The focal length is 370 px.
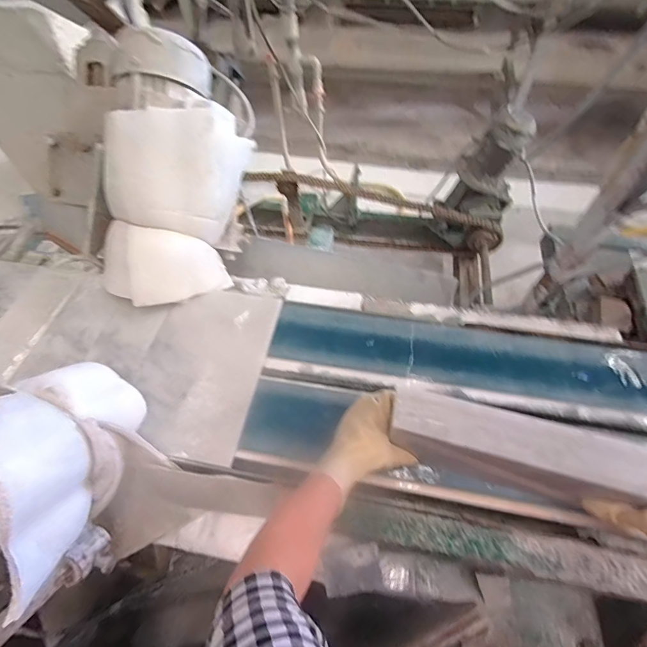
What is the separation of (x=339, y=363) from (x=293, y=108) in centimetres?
157.3

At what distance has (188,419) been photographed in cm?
57.0

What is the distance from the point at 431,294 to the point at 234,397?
0.472m

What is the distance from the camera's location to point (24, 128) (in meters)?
1.551

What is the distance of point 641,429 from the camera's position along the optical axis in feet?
1.813

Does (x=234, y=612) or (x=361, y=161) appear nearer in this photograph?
(x=234, y=612)

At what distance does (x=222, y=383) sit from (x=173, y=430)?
10.0 cm

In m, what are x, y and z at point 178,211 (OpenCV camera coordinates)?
(-0.248, -0.193, 0.634)

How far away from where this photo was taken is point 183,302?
68.8 centimetres

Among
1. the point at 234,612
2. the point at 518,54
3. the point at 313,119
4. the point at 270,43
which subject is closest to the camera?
the point at 234,612

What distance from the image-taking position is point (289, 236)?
1.583m

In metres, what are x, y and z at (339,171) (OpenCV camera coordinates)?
(0.088, -0.822, 2.001)

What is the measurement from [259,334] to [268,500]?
10.62 inches

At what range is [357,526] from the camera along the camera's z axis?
0.484 m

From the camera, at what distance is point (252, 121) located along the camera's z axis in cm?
75.9

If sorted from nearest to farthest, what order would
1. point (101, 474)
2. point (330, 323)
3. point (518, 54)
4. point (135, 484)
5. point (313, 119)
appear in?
point (101, 474) < point (135, 484) < point (330, 323) < point (313, 119) < point (518, 54)

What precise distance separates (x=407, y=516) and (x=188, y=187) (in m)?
0.605

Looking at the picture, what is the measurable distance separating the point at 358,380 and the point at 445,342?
16.6 centimetres

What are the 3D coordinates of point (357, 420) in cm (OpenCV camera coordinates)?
(4.4, 12.8, 49.0)

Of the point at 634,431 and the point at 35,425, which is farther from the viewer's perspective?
the point at 634,431

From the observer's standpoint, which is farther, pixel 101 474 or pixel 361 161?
pixel 361 161

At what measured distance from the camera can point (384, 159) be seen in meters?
2.252

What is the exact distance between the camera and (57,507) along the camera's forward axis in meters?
0.403
